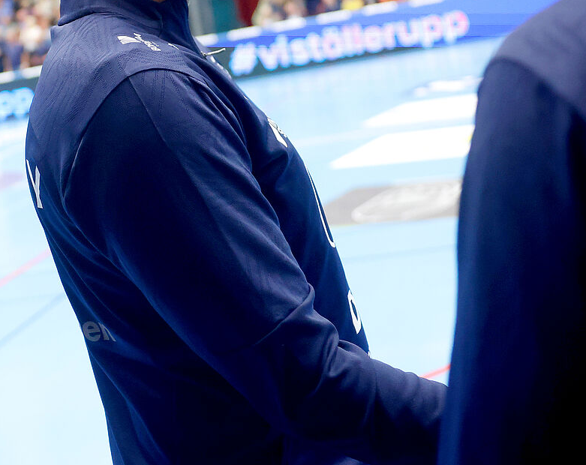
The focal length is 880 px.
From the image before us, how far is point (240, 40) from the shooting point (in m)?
17.6

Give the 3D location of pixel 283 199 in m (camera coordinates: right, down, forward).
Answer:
(-0.01, -0.06, 1.50)

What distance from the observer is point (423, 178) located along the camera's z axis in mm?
7378

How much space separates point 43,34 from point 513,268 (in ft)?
69.8

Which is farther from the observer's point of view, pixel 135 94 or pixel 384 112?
pixel 384 112

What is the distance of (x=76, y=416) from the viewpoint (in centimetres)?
445

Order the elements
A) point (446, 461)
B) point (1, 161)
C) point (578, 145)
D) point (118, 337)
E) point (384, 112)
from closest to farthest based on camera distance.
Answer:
1. point (578, 145)
2. point (446, 461)
3. point (118, 337)
4. point (384, 112)
5. point (1, 161)

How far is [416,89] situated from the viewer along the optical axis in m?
12.0

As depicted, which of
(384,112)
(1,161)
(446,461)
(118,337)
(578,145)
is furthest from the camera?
(1,161)

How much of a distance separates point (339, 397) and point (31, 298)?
5.56 metres

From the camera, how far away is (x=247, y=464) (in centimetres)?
145

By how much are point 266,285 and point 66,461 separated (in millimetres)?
3067

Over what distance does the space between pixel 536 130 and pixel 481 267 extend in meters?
0.11

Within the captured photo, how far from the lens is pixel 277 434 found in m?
1.44

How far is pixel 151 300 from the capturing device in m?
1.32

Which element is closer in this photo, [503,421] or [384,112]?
[503,421]

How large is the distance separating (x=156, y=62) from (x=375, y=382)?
58cm

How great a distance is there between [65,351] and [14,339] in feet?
1.83

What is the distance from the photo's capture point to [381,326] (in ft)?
15.1

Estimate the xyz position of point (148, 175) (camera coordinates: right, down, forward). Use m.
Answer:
(-0.20, -0.08, 1.27)

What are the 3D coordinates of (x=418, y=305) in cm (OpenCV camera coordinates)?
(68, 39, 481)

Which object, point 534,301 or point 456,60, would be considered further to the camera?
point 456,60

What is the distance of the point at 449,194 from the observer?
6738 mm
